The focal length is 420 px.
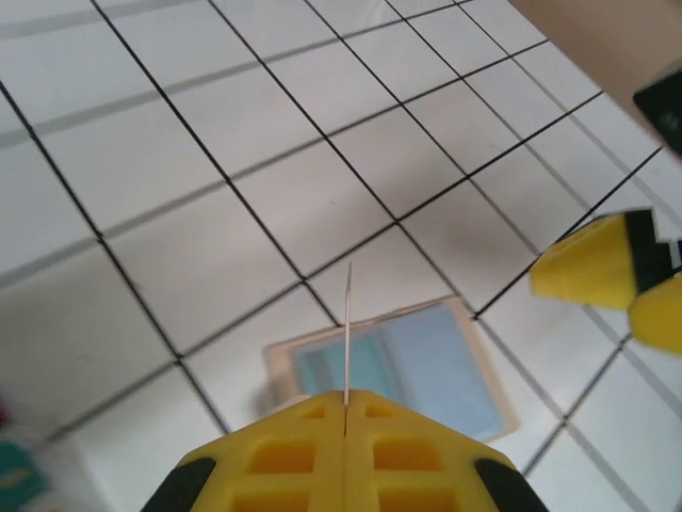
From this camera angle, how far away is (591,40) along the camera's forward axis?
554 mm

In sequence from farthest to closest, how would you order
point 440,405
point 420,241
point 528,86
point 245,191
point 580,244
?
1. point 528,86
2. point 420,241
3. point 245,191
4. point 440,405
5. point 580,244

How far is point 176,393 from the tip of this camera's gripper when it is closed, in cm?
19.3

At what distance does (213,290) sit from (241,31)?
268mm

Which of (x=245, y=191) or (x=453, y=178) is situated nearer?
(x=245, y=191)

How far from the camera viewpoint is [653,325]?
0.14 metres

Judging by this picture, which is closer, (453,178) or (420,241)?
(420,241)

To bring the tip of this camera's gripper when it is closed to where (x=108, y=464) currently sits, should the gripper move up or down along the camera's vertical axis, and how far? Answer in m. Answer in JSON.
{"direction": "down", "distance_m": 0.078}

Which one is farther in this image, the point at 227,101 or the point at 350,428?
the point at 227,101

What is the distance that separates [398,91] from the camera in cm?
42.8

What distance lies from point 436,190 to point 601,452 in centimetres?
24.3

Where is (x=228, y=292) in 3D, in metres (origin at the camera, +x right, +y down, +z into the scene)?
(-0.075, 0.023, 0.288)

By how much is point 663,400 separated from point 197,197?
41.1 cm

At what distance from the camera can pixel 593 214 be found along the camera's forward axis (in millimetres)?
427

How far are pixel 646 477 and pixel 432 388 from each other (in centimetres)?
18.2

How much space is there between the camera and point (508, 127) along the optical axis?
45.2cm

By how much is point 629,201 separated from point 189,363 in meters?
0.47

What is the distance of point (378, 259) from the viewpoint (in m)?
0.33

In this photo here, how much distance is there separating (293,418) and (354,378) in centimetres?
20.6

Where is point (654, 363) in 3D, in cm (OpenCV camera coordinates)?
(27.5, 9.1, 36.3)

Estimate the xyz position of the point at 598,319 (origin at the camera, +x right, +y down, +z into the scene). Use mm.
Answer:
(228, 54, 368)

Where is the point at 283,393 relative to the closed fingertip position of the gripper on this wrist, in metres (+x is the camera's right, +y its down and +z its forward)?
(-0.036, 0.051, 0.174)

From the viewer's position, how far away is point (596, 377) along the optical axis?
0.34m

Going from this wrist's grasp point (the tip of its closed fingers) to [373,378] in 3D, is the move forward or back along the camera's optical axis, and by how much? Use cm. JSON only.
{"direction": "forward", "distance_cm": 18.7}

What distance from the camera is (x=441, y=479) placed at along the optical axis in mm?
59

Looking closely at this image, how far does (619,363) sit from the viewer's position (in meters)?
0.35

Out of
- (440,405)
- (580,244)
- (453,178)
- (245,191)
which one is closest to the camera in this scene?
(580,244)
